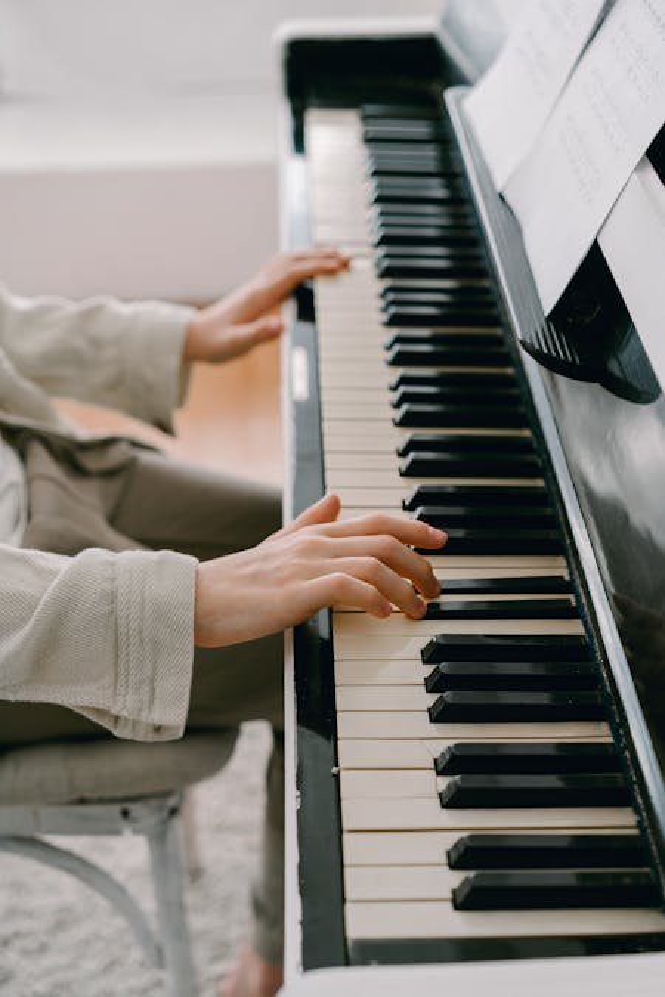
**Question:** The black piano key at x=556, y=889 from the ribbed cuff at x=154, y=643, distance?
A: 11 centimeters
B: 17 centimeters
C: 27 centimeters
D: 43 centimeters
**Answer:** C

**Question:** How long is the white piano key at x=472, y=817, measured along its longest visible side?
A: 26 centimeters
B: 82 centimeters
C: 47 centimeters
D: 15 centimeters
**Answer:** D

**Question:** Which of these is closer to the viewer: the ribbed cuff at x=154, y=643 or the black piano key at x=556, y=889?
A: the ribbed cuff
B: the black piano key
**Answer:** B

